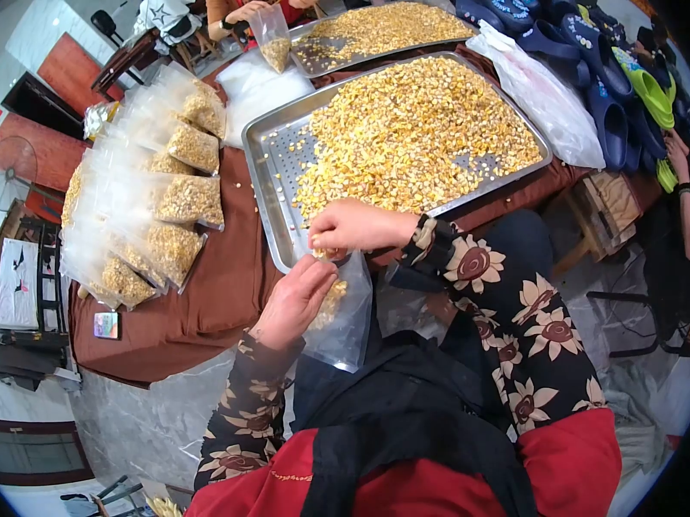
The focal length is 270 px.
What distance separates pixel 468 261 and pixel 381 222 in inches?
4.08

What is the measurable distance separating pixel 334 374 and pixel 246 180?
0.442 meters

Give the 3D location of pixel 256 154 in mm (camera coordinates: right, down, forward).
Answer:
(-192, -229, 529)

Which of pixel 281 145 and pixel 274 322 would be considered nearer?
pixel 274 322

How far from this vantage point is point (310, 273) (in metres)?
0.308

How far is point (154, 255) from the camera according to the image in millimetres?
456

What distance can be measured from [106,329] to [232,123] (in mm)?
714

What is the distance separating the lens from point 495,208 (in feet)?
1.386

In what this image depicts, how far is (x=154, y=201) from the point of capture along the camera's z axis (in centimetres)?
46.1

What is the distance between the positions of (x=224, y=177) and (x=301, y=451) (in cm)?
57.7

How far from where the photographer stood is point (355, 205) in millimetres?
291

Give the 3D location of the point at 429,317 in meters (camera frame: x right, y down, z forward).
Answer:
(0.356, 0.248, 1.055)

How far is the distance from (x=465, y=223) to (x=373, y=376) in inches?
11.84

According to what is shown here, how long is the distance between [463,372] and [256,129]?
644mm

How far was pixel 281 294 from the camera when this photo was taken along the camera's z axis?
0.304m

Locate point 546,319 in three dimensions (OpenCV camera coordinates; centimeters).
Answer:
(22.6, 7.0, 22.8)

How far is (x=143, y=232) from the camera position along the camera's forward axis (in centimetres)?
46.7

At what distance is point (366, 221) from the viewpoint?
277 millimetres

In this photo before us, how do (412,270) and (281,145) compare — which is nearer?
(412,270)

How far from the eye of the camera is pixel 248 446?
0.891 ft
